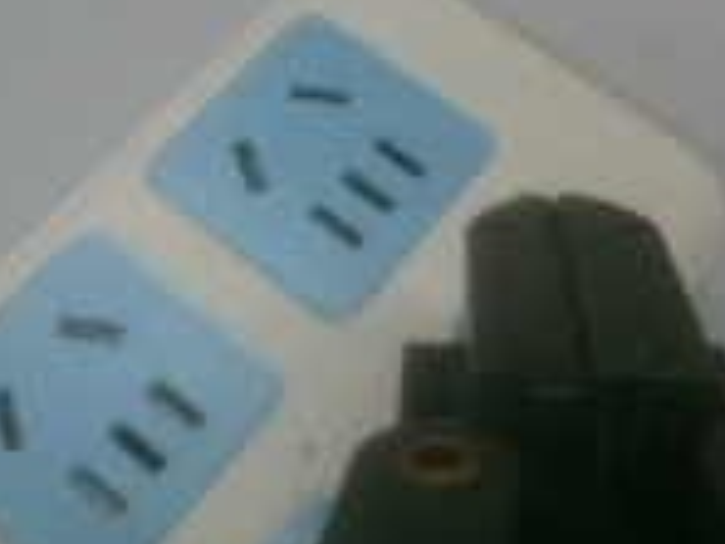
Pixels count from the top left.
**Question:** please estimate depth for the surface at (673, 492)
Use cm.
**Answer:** 8.0 centimeters

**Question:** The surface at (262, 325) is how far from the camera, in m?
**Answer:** 0.133 meters

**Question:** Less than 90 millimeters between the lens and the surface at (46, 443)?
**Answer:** No

